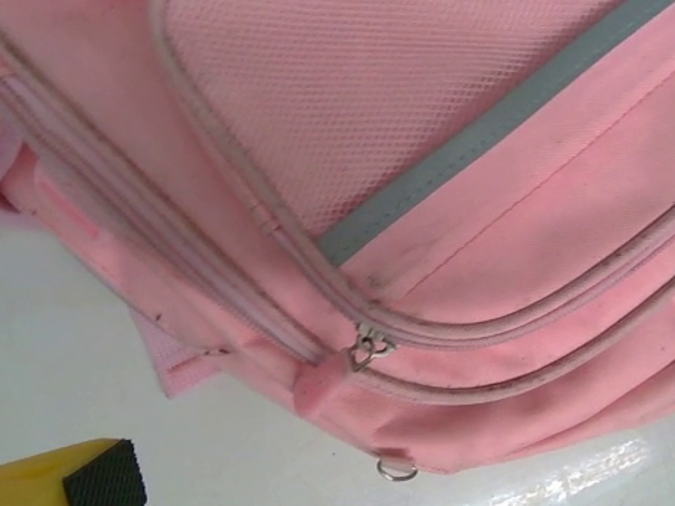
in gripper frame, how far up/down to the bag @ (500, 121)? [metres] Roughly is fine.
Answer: The up/down offset of the bag @ (500, 121) from the tool axis, in the gripper frame, is 0.04 m up.
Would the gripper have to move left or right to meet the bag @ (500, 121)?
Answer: The lateral correction needed for the bag @ (500, 121) is to the right.
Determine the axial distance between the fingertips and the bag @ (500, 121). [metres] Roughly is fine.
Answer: In the pointing direction, the distance still to close between the jaws and the bag @ (500, 121) is 0.09 m.
